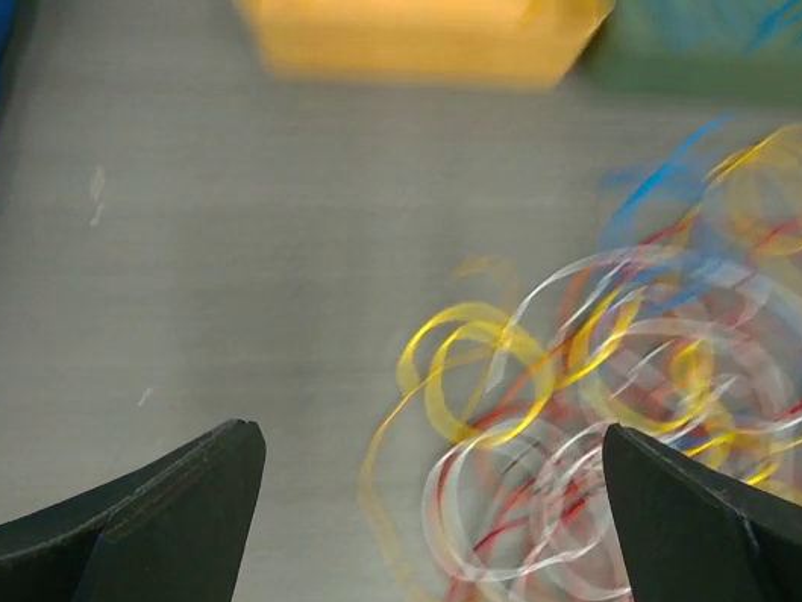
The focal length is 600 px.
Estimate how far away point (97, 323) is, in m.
0.31
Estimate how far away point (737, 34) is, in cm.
36.6
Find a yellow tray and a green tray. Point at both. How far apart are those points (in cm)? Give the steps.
Yellow tray: at (466, 41), depth ~ 30.8 cm
Green tray: at (631, 56), depth ~ 31.6 cm
Gap in the image plane ~ 8.9 cm
Depth gap = 31.6 - 30.8 = 0.8 cm
Total distance = sqrt(gap in the image plane**2 + depth gap**2) = sqrt(8.9**2 + 0.8**2) = 8.9 cm
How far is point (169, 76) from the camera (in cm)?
32.2
